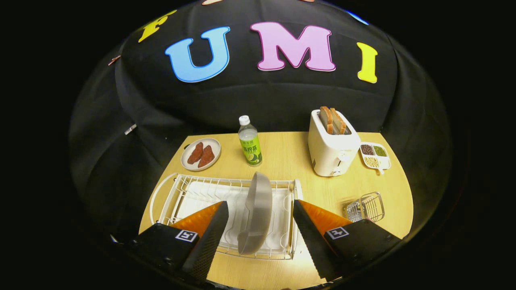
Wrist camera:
**The green-labelled bottle at (249, 142) — depth? Tell me briefly.**
Close to 14.8 inches.

**Length of the straight line joining the spot at (224, 80) and the white toaster at (332, 145)? Answer in a sentence.**
I get 19.0 inches.

**Compute the norm of the vector from the green-labelled bottle at (249, 142) to the wooden table at (286, 157). Answer in a sentence.**
That's roughly 7.4 inches.

**Can you tell how far the spot at (219, 82) is from the camera? Tell me briefly.**
Around 18.2 inches.

**distance the spot at (296, 72) and the spot at (297, 114)
Tell me briefly.**
Around 8.9 inches.

**in the picture how much farther away the wooden table at (286, 157) is than the white toaster at (332, 145)
Tell me briefly.**
Approximately 7.8 inches.

